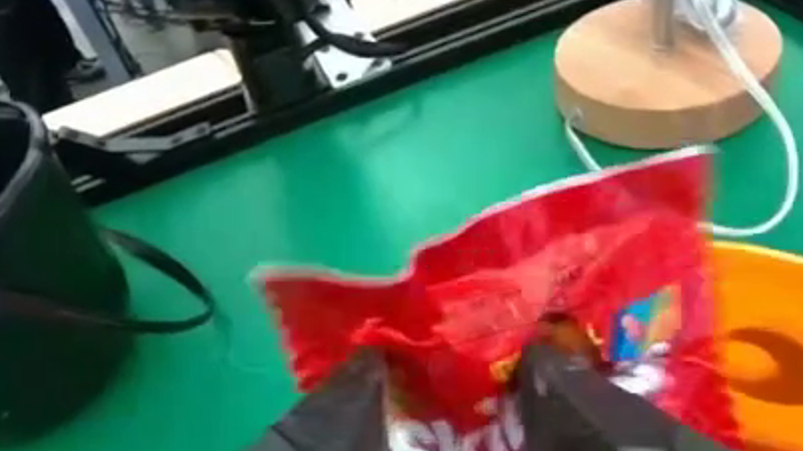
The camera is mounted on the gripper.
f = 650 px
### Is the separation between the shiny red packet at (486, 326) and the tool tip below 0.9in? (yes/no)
Yes.

